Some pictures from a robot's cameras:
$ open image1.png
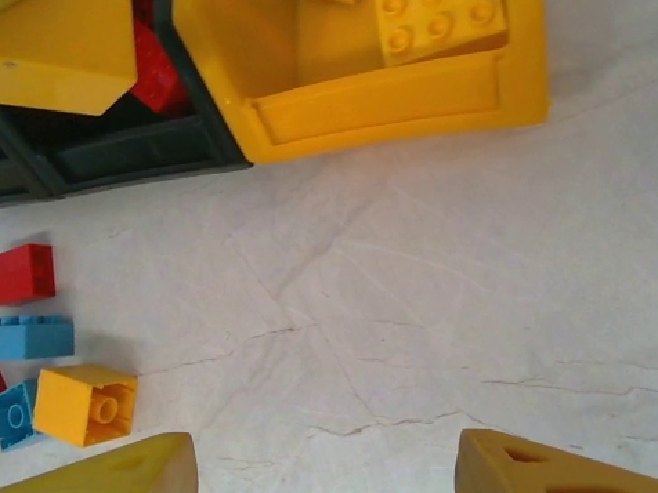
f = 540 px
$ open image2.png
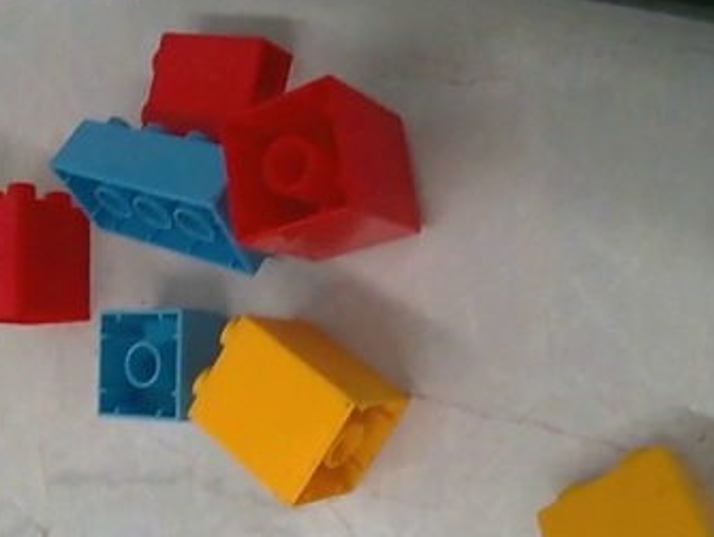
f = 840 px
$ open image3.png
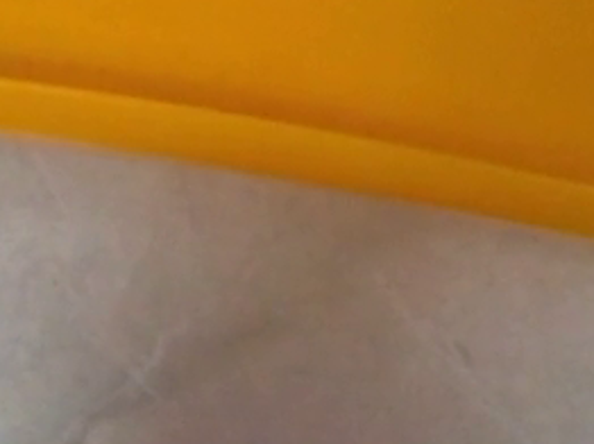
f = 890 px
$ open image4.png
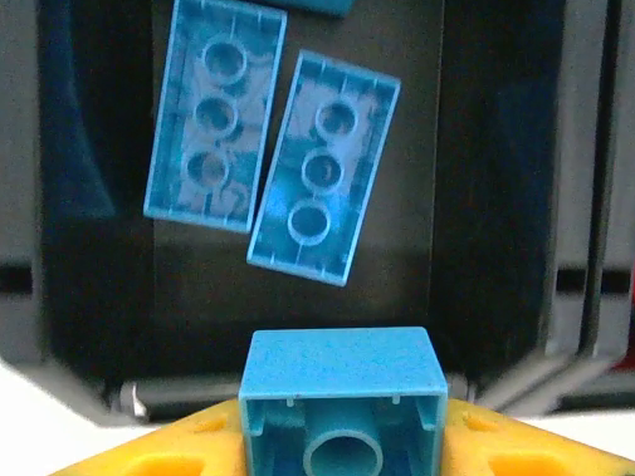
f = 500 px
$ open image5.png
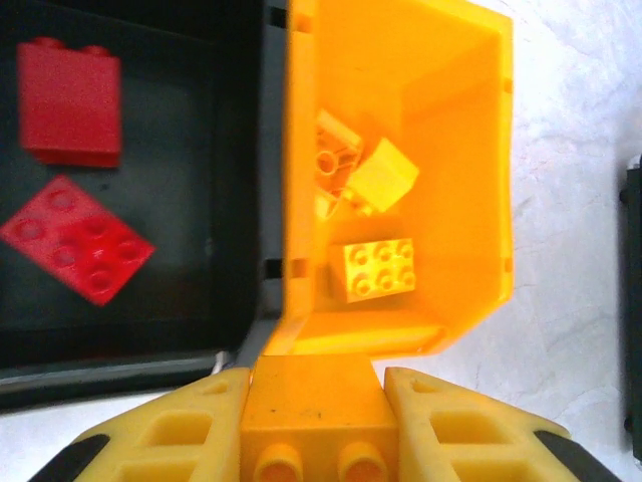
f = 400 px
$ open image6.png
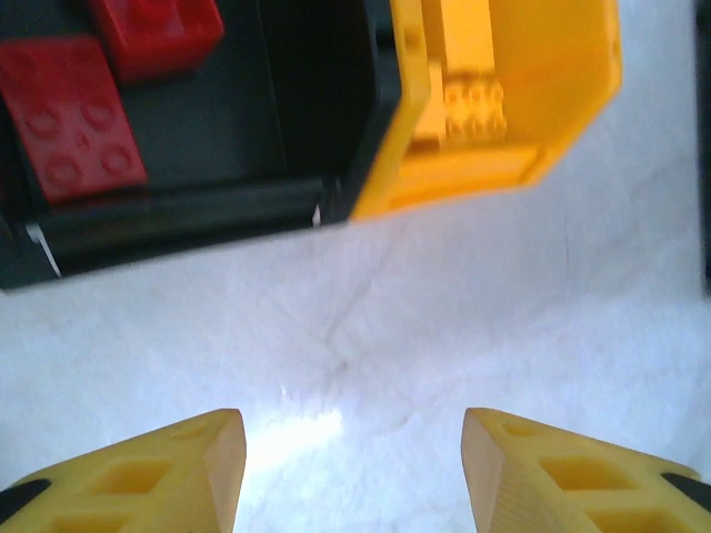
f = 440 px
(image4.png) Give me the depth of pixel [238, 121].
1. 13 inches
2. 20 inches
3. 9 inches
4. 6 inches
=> 4
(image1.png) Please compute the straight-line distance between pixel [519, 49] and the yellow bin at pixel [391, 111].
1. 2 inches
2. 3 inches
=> 1
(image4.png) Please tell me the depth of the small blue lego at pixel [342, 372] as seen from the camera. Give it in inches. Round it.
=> 3 inches
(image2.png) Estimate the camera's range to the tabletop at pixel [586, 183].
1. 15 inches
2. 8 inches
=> 2
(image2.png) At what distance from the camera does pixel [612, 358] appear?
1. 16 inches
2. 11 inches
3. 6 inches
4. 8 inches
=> 4
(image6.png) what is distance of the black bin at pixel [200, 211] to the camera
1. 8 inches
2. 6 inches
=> 2
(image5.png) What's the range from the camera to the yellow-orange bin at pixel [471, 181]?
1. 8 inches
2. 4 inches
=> 1
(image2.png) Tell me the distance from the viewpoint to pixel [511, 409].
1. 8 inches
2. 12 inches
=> 1
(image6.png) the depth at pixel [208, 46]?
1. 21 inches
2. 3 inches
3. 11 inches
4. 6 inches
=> 4
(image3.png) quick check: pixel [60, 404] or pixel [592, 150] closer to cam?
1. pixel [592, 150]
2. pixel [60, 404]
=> 1
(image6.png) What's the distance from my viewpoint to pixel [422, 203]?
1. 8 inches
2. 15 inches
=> 1
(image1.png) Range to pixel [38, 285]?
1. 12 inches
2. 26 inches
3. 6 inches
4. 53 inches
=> 1
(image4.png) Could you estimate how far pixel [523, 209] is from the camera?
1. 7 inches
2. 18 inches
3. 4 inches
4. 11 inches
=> 3
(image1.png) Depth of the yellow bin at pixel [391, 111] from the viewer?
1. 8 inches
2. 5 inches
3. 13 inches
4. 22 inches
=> 1
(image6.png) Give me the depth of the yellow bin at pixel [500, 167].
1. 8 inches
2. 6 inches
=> 1
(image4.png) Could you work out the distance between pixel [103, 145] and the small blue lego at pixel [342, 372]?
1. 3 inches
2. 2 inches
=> 1
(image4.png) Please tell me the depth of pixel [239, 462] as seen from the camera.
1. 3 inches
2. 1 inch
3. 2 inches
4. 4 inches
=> 1
